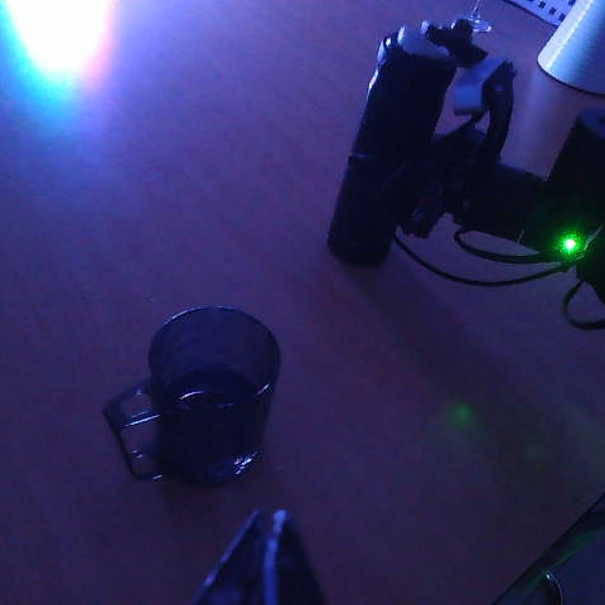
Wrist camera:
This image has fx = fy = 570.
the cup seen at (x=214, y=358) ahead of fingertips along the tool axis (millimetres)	248
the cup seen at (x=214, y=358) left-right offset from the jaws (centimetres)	left 6.6
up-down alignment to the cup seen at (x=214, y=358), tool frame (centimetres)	down 13.6
